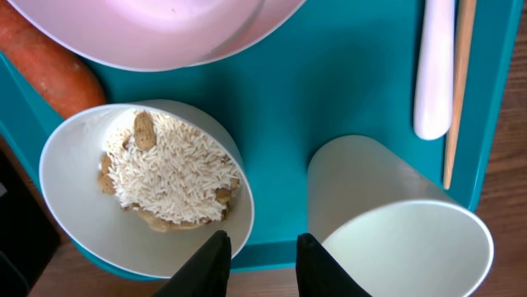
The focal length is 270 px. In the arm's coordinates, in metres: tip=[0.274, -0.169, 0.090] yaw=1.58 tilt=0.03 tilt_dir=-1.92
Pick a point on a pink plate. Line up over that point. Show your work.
Pink plate: at (140, 35)
Spot straight below the gripper: (267, 138)
Offset right in the image ≈ -0.065 m
Offset up in the image ≈ 0.065 m
Image right, in the arm's axes = (cos(yaw), sin(yaw)) = (cos(1.58), sin(1.58)) = (-0.009, 1.000)
Image up, in the arm's axes = (-sin(yaw), cos(yaw)) = (-1.000, -0.009)
Move = offset right × image right + offset up × image up = -0.065 × (-0.009, 1.000) + 0.065 × (-1.000, -0.009) = (-0.064, -0.066) m
New position = tip + move = (0.274, -0.169) + (-0.064, -0.066) = (0.210, -0.235) m
Distance to move = √((-0.064)² + (-0.066)²) = 0.092 m
Lined up to begin with (within 0.02 m)? 0.092 ≥ 0.02, so no
